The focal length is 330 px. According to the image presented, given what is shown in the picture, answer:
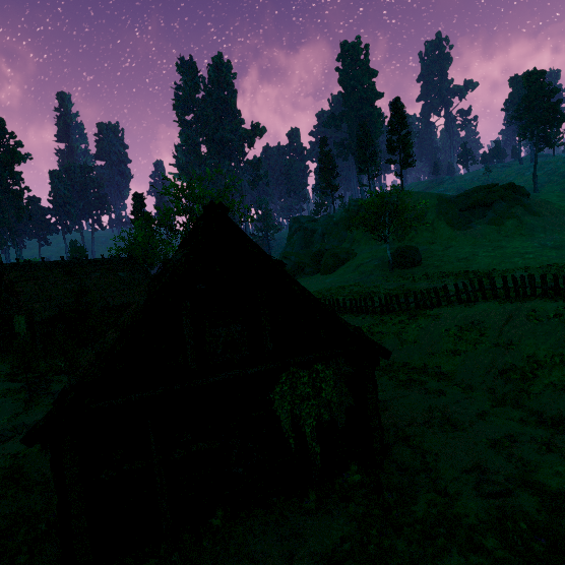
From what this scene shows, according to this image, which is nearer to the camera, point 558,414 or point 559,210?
point 558,414

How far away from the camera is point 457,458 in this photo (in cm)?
984

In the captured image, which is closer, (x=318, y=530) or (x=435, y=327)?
(x=318, y=530)

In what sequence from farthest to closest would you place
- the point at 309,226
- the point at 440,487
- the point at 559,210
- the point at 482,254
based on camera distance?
the point at 309,226 → the point at 559,210 → the point at 482,254 → the point at 440,487

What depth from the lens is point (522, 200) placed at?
4691 centimetres

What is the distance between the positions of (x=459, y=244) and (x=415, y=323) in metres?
30.1

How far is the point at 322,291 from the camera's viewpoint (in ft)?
125

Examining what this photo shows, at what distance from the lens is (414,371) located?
17.0m

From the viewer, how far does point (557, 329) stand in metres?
13.6

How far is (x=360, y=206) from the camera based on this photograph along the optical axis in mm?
59988

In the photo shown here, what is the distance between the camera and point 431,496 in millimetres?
8510

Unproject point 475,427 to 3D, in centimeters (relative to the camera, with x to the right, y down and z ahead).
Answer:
(655, 490, 1136)

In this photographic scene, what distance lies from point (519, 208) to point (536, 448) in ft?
157

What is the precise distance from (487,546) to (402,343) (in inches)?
502

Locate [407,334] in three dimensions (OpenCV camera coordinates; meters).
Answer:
(7.50, 3.09, 19.70)

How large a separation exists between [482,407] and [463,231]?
40285 millimetres

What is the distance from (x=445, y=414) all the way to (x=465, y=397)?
1.76 meters

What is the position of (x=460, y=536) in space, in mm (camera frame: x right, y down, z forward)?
(3872, 5491, 7310)

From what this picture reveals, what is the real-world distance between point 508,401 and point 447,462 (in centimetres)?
495

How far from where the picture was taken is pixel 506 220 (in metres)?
45.1

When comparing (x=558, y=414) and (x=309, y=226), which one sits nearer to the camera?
(x=558, y=414)

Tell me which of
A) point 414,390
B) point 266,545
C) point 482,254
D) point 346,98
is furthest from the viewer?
point 346,98

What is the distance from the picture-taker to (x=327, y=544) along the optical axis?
7.43m
